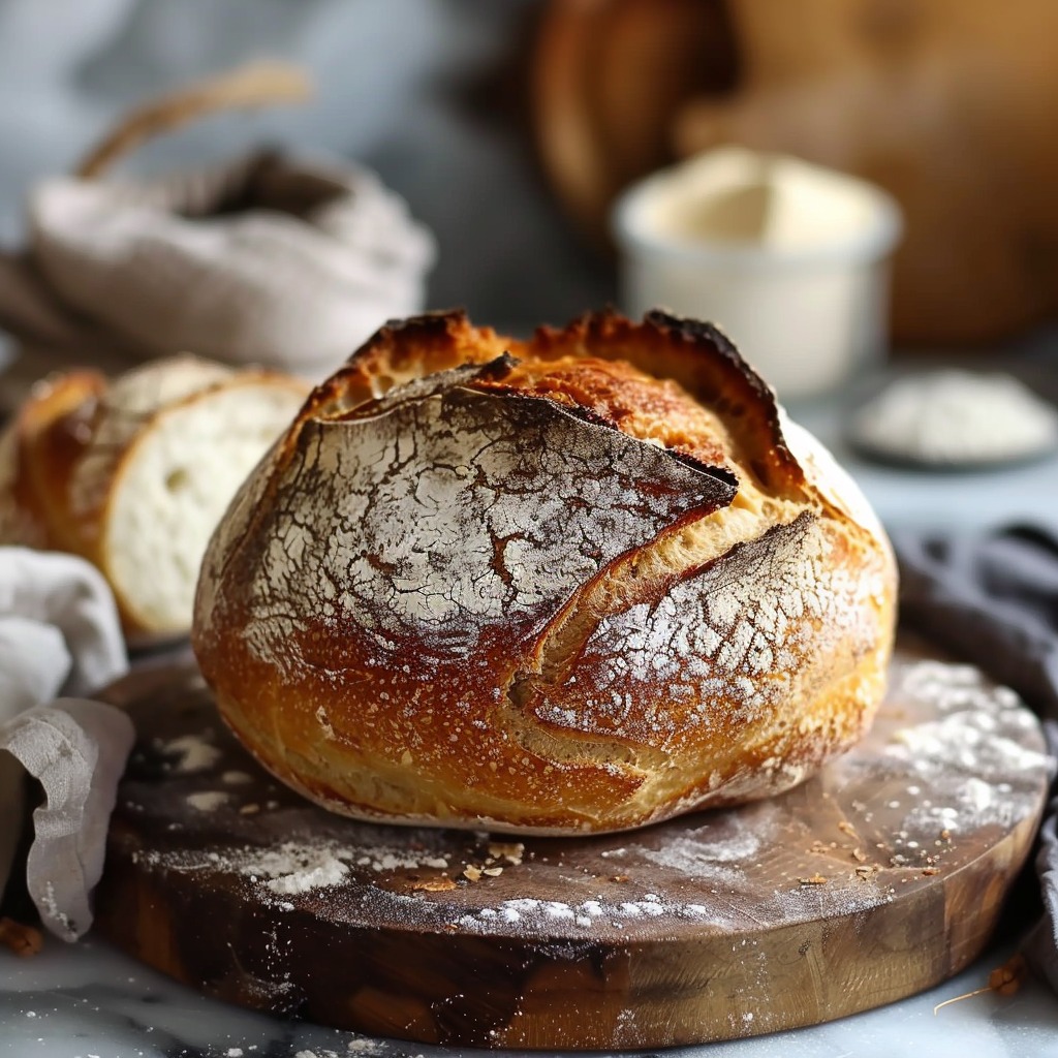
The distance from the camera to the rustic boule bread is 69.5 cm.
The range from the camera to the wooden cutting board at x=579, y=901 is 69.0 cm.
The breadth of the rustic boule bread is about 21.4 cm.
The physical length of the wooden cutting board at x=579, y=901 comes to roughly 28.1 cm.
